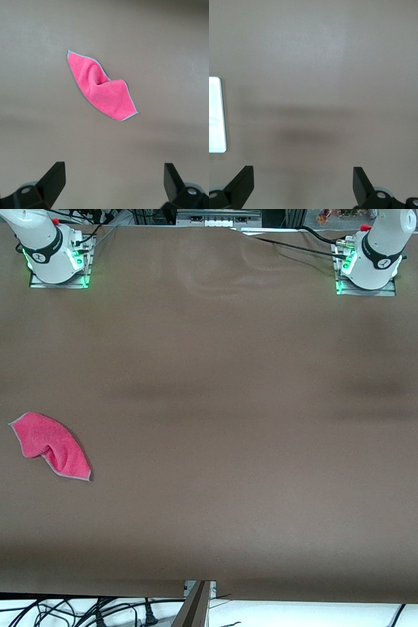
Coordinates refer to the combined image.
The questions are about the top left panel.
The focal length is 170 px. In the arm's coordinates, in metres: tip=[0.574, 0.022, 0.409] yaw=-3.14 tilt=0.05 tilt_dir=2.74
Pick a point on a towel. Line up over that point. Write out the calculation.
Towel: at (101, 84)
Going straight down, the gripper lands at: (117, 106)
Error right in the image ≈ -0.049 m
Error up in the image ≈ 0.073 m
Image right, in the arm's axes = (cos(yaw), sin(yaw)) = (cos(-3.14), sin(-3.14)) = (-1.000, -0.002)
Image up, in the arm's axes = (-sin(yaw), cos(yaw)) = (0.002, -1.000)
Move = error right × image right + error up × image up = -0.049 × (-1.000, -0.002) + 0.073 × (0.002, -1.000) = (0.049, -0.073) m
Target = tip + move = (0.574, 0.022) + (0.049, -0.073) = (0.623, -0.051) m
Length of the move = √(0.049² + (-0.073)²) = 0.088 m
Lined up already (within 0.02 m)? 0.088 ≥ 0.02, so no
